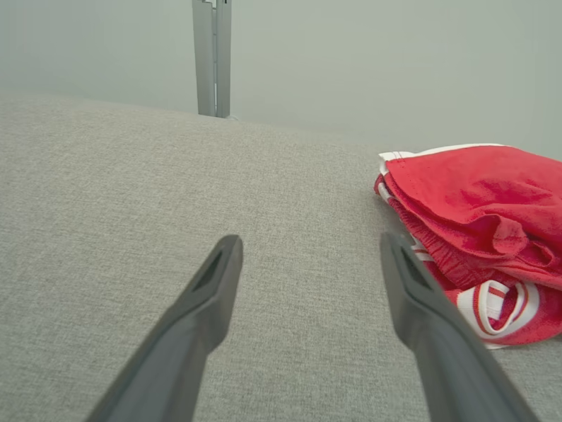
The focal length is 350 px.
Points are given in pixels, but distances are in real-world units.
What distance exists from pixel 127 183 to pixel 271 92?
1.793 feet

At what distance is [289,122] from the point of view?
31.97 inches

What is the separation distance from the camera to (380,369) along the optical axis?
0.642ft

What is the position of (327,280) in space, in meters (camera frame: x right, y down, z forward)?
(0.033, 0.048, 0.242)

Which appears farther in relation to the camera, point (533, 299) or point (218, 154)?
point (218, 154)

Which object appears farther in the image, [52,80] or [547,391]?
[52,80]

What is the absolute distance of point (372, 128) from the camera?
2.620 ft

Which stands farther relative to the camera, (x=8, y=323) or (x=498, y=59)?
(x=498, y=59)

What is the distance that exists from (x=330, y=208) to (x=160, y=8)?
0.63 meters

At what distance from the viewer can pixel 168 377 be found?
0.217 feet

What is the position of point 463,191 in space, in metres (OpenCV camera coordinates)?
(0.138, -0.015, 0.258)

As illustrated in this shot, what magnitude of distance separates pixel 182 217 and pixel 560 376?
10.94 inches

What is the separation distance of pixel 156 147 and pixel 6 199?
135 mm

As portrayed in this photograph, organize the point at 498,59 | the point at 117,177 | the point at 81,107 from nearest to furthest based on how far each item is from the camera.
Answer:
the point at 117,177 < the point at 81,107 < the point at 498,59

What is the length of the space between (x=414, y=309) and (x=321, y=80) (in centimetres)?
74.6

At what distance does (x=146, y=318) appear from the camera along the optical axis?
20.7 centimetres

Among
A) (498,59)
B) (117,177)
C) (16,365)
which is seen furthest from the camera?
(498,59)

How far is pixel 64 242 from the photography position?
0.24 meters

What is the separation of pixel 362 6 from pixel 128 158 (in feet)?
1.86

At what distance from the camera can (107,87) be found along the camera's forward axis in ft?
2.63

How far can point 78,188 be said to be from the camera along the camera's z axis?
29.2 cm

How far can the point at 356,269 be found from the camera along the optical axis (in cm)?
25.2

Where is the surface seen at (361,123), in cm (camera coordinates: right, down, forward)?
(18.5, -19.9, 79.6)
